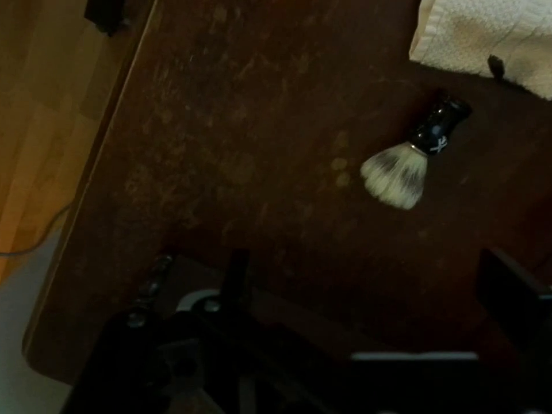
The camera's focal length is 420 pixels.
[request] How far back from the lens is the spot at x=169, y=43?
[reply] The image puts the spot at x=169, y=43 at a depth of 0.356 m.
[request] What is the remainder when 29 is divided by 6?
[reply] 5
[request] The spot at x=84, y=317 to the shaving brush at x=418, y=149, how far?
[reply] The distance of the spot at x=84, y=317 from the shaving brush at x=418, y=149 is about 0.401 m.
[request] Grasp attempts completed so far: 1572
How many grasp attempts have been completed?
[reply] 1572 grasp attempts
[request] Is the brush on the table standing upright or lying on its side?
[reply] Lying on its side
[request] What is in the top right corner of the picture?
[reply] It is a pale, textured cloth that looks like a towel.
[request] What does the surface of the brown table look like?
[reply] It is dark and worn, with lighter scuffs and blotchy spots.
